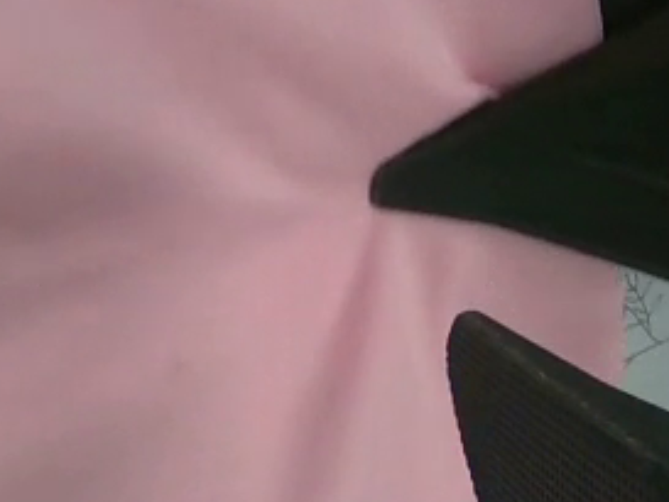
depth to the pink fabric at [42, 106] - 174mm
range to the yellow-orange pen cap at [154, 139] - Not found
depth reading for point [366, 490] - 244mm
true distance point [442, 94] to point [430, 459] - 96mm
